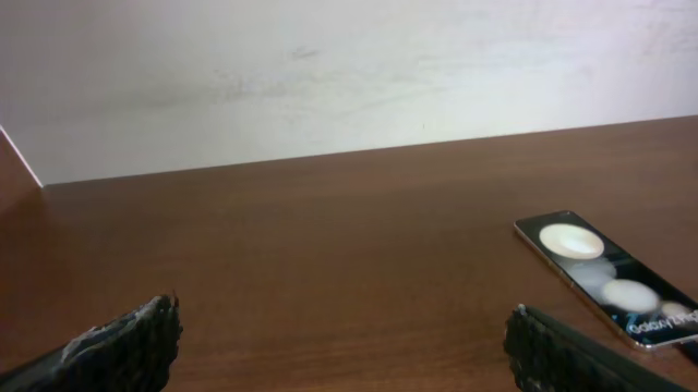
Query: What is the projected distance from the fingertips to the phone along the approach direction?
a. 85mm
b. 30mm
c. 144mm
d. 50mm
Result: c
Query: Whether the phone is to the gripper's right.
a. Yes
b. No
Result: a
